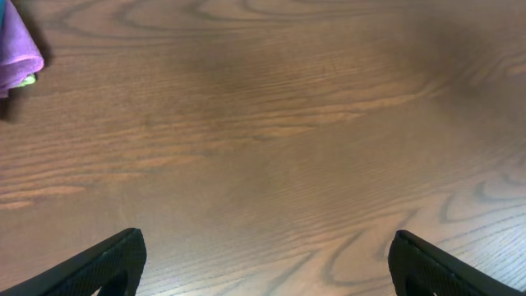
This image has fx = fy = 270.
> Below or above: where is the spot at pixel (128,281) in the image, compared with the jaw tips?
below
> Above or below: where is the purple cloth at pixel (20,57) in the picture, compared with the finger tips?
above
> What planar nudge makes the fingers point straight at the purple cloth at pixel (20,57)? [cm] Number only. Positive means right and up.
(-30.9, 2.8)
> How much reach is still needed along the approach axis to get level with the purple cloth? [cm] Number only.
28.0
